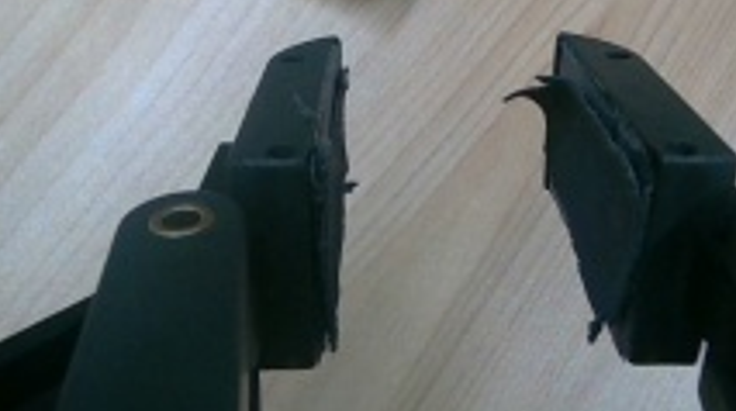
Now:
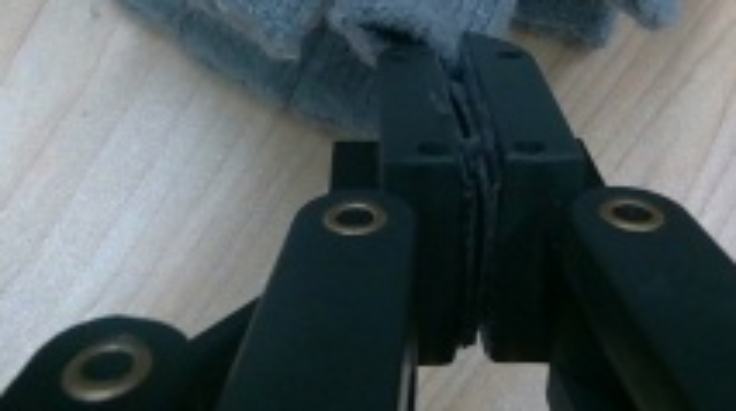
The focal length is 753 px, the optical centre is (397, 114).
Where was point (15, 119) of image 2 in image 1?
out of view
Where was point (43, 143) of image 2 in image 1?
out of view
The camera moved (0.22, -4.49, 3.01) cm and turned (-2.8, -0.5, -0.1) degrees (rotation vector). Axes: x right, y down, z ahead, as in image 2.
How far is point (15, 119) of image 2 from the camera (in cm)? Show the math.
Match in image 1: out of view, so can't triangulate
Depth by eye ≈ 14.9 cm
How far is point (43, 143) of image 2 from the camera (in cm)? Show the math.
Match in image 1: out of view, so can't triangulate
Depth by eye ≈ 14.7 cm
